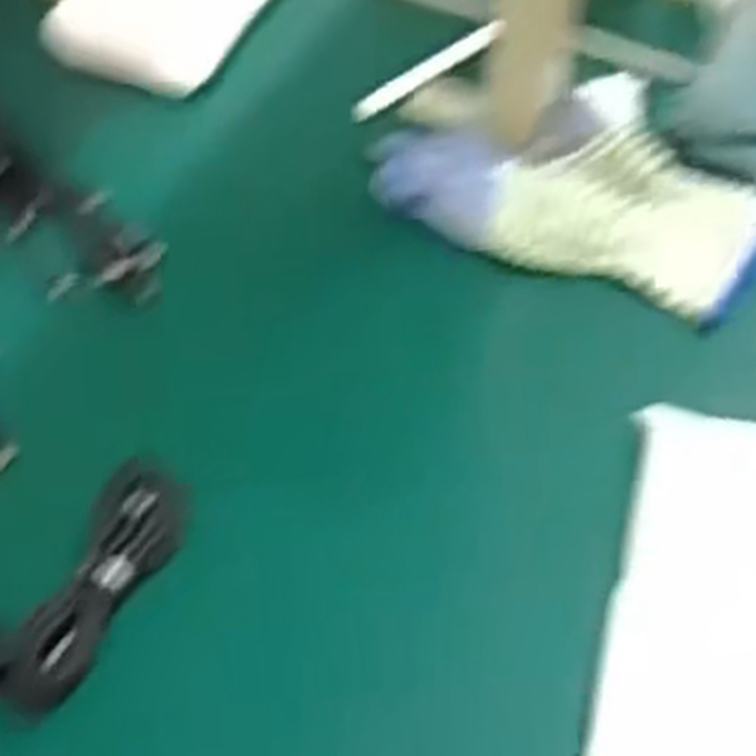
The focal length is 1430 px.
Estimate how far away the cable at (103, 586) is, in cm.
55.8
